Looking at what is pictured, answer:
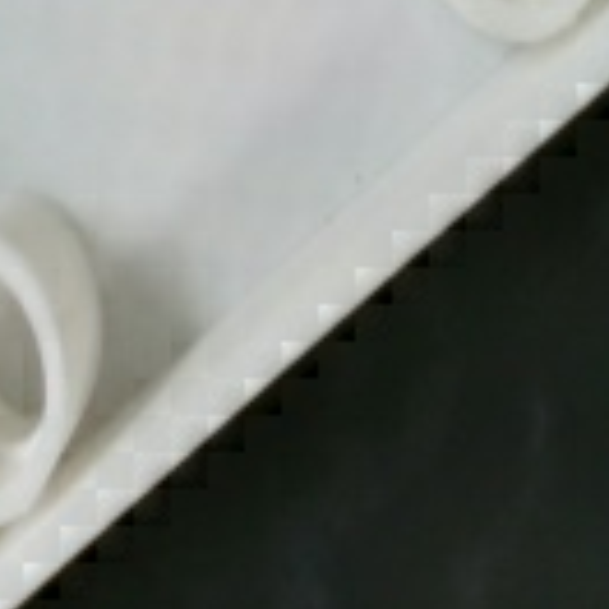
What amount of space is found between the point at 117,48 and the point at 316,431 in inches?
2.39

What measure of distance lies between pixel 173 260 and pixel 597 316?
0.091 metres

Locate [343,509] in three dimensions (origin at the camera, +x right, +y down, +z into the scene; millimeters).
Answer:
(9, 26, 162)

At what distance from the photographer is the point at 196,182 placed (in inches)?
6.01

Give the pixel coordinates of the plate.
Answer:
(219, 140)

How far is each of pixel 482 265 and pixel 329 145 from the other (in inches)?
1.40

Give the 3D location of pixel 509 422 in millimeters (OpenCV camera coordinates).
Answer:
(45, 15, 160)

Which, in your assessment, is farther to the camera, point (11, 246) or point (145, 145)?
point (145, 145)

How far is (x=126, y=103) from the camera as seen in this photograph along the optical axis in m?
0.150

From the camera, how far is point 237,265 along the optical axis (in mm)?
155

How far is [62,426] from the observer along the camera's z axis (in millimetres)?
136

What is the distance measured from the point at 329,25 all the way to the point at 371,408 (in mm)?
46

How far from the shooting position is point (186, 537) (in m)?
0.163

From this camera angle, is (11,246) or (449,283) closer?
(11,246)

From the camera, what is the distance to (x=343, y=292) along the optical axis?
0.130 m

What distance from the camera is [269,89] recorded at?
150 mm

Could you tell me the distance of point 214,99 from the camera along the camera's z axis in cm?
15.0
